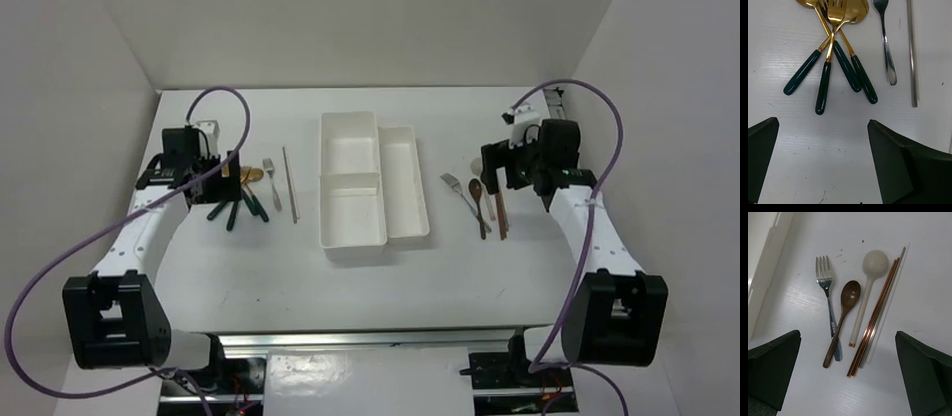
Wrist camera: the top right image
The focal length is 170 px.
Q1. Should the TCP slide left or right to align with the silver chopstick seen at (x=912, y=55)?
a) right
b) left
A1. a) right

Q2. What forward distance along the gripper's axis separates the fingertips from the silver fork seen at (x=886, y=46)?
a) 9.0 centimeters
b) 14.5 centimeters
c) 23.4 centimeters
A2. b) 14.5 centimeters

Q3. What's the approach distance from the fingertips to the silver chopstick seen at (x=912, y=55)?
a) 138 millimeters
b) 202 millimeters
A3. a) 138 millimeters

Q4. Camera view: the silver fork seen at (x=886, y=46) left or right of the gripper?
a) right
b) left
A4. a) right

